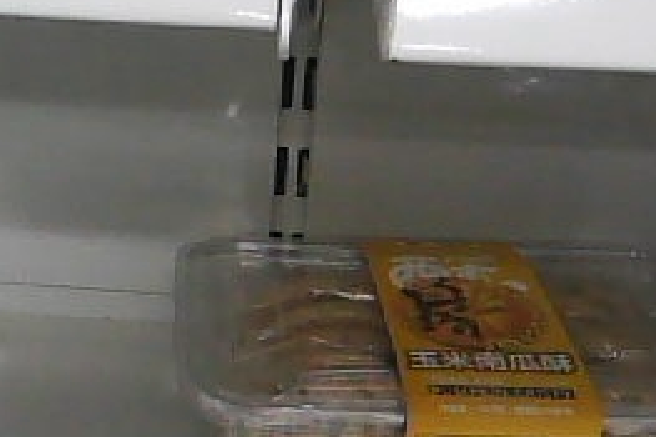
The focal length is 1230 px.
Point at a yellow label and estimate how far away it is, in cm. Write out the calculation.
Location: (505, 403)
Opposite edges: (408, 409), (597, 397)
Size in pixels = √((597 − 408)² + (409 − 397)²) = 189 px
Physical size ≈ 7.2 cm
Depth = focal length × physical size / size in pixels = 1230 × 7.2 / 189 = 46.9 cm
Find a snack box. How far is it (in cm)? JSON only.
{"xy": [288, 358], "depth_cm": 49.1}
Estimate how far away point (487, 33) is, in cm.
22.9
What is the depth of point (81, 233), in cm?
67.9
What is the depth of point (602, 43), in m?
0.23
